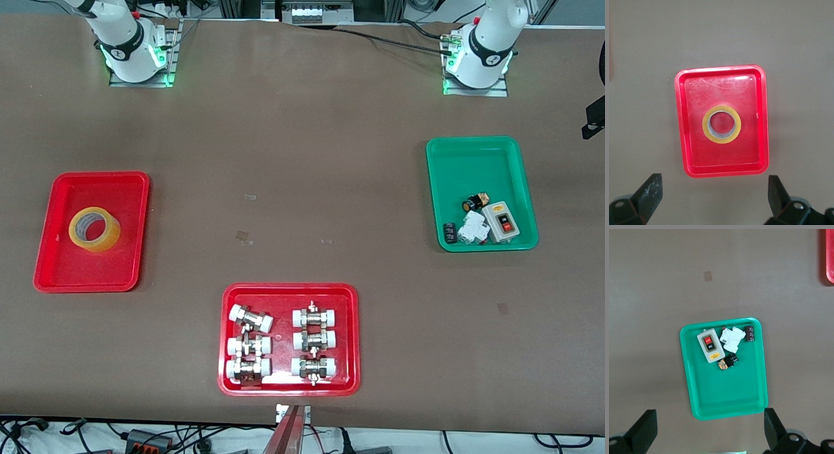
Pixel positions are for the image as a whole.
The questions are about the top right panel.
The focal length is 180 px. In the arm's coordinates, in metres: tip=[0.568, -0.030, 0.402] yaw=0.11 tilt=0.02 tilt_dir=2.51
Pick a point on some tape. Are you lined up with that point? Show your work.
Tape: at (721, 123)
Spot straight below the gripper: (725, 118)
Gap right in the image ≈ -0.014 m
Gap up in the image ≈ -0.018 m
Image right, in the arm's axes = (cos(yaw), sin(yaw)) = (cos(0.11), sin(0.11)) = (0.994, 0.110)
Image up, in the arm's axes = (-sin(yaw), cos(yaw)) = (-0.110, 0.994)
Move = gap right × image right + gap up × image up = -0.014 × (0.994, 0.110) + (-0.018) × (-0.110, 0.994) = (-0.012, -0.019) m
Goal = tip + move = (0.568, -0.030) + (-0.012, -0.019) = (0.556, -0.049) m
Length of the move = √((-0.012)² + (-0.019)²) = 0.022 m
Lined up (within 0.02 m)? 0.022 ≥ 0.02, so no
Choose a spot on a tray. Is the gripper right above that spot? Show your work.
Tray: at (685, 155)
Spot straight below the gripper: (725, 118)
Gap right in the image ≈ -0.125 m
Gap up in the image ≈ -0.112 m
Image right, in the arm's axes = (cos(yaw), sin(yaw)) = (cos(0.11), sin(0.11)) = (0.994, 0.110)
Image up, in the arm's axes = (-sin(yaw), cos(yaw)) = (-0.110, 0.994)
Move = gap right × image right + gap up × image up = -0.125 × (0.994, 0.110) + (-0.112) × (-0.110, 0.994) = (-0.112, -0.125) m
Goal = tip + move = (0.568, -0.030) + (-0.112, -0.125) = (0.456, -0.155) m
Length of the move = √((-0.112)² + (-0.125)²) = 0.168 m
Lined up (within 0.02 m)? 0.168 ≥ 0.02, so no
